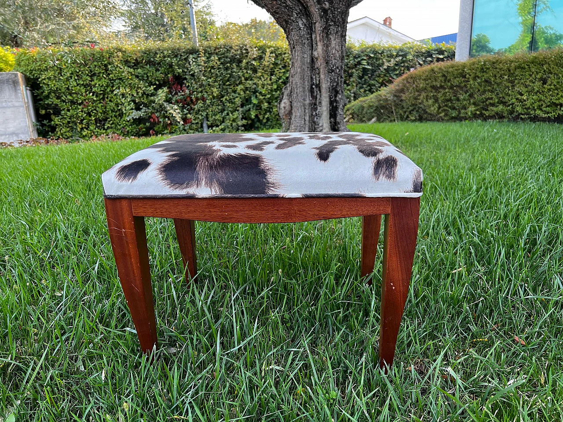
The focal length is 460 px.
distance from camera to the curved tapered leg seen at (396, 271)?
approx. 74.4 cm
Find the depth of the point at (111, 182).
approx. 73.4 cm
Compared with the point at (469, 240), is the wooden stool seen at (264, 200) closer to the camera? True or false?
true
